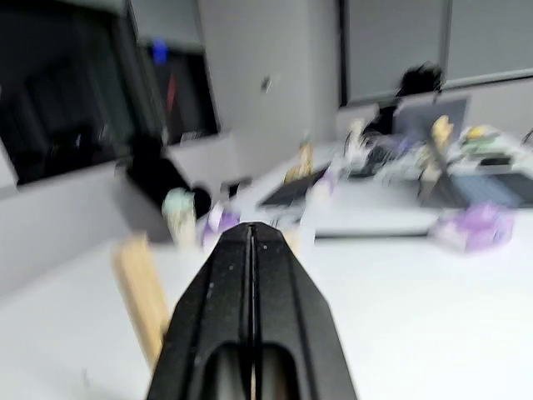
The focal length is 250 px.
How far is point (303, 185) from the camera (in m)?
0.953
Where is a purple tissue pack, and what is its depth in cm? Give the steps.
Position in the image: (478, 228)
Edges: (467, 209), (478, 250)
Span in the image = √((478 - 467)² + (250 - 209)²) = 42 px
Actual span ≈ 8.5 cm
Distance from the camera = focal length · actual span / span in the image = 250 · 8.5 / 42 = 50.6 cm
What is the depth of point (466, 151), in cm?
111.7
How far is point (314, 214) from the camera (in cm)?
83.2
